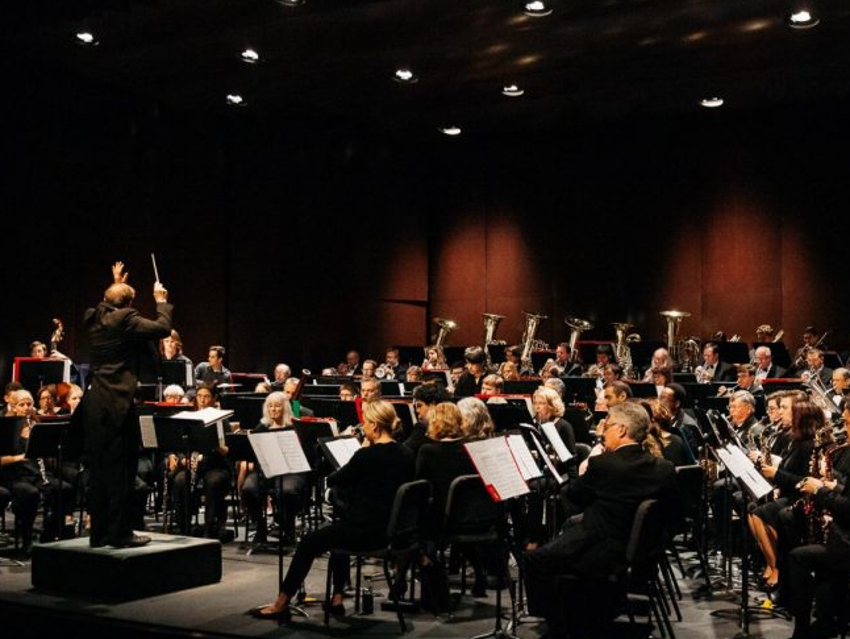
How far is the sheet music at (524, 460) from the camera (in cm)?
579.3
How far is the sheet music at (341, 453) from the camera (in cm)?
660.5
